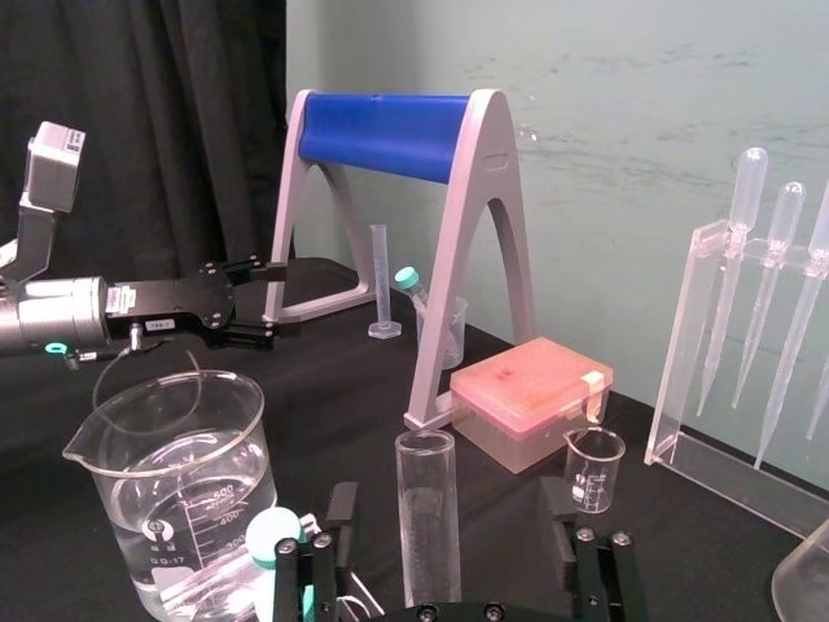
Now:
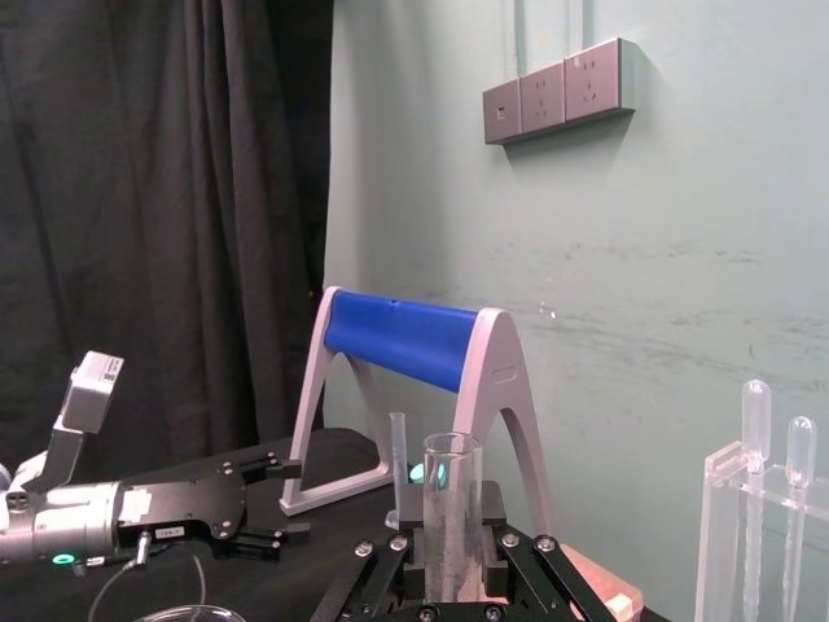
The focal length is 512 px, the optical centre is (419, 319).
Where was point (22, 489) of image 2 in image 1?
[0, 275]
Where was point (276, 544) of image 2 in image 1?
[269, 334]
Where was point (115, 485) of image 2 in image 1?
[96, 280]
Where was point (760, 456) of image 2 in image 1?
[745, 227]
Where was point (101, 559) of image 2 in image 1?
[93, 354]
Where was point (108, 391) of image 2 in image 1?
[74, 166]
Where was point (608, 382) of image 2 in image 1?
[585, 205]
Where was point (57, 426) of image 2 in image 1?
[24, 203]
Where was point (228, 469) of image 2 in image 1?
[211, 269]
